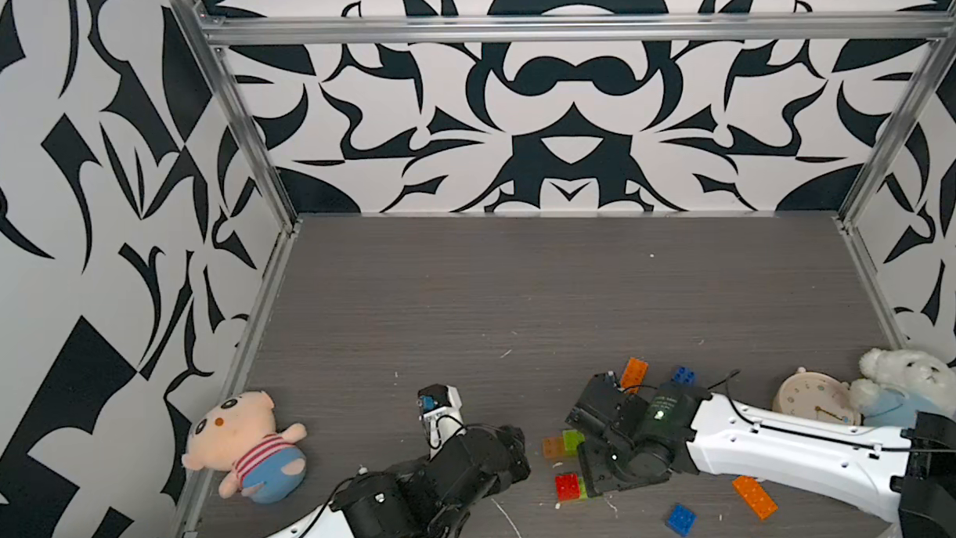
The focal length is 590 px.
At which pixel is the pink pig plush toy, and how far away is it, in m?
(265, 461), 0.827 m
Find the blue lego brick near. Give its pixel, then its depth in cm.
(682, 521), 82.9 cm
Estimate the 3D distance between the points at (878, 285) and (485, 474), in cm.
95.9
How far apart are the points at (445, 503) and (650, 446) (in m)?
0.207
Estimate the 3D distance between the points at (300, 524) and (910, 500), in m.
0.495
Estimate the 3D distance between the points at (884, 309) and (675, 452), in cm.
78.5
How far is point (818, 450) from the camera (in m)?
0.495
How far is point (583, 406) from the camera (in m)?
0.647
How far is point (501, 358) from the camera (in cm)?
101.7
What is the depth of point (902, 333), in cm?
111.5
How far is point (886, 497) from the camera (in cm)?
45.0
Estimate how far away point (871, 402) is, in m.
0.869
